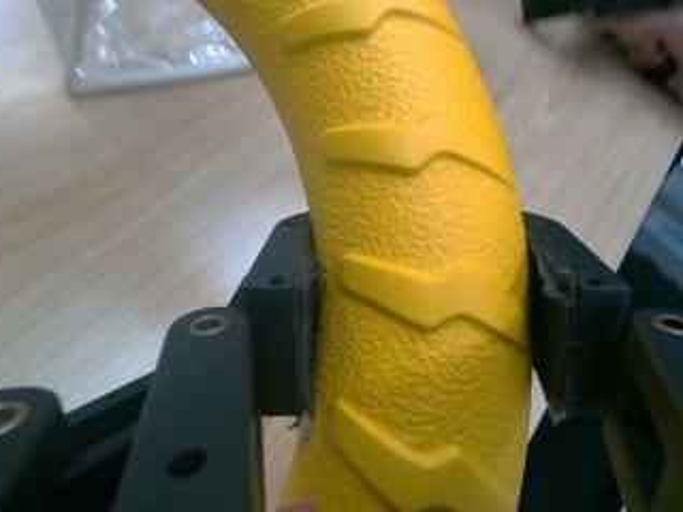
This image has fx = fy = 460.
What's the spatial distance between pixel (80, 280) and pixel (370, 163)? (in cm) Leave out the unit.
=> 16.6
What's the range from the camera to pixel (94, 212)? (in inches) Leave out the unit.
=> 8.4
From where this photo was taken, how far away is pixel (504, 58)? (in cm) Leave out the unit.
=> 35.4
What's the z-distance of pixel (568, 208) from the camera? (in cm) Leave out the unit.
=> 29.3
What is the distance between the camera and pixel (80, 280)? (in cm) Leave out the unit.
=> 19.8
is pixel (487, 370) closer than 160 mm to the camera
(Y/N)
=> Y
